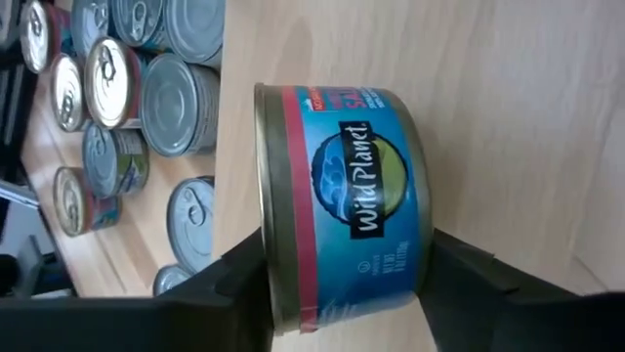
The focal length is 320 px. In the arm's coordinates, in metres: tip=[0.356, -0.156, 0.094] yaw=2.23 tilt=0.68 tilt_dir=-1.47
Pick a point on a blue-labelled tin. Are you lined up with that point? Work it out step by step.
Blue-labelled tin: at (342, 206)
Spot straight below the gripper: (348, 232)
Offset right in the image ≈ 0.013 m
Offset up in the image ≈ 0.012 m
Image right, in the arm's axes = (cos(yaw), sin(yaw)) = (cos(2.23), sin(2.23)) = (-0.612, 0.790)
Image up, in the arm's axes = (-sin(yaw), cos(yaw)) = (-0.790, -0.612)
Move = offset right * image right + offset up * image up = 0.013 * (-0.612, 0.790) + 0.012 * (-0.790, -0.612) = (-0.017, 0.003) m
Goal = tip + move = (0.356, -0.156) + (-0.017, 0.003) = (0.339, -0.153) m
Length of the move = sqrt((-0.017)^2 + 0.003^2) = 0.017 m
Lined up (within 0.02 m)? 0.017 < 0.02, so yes
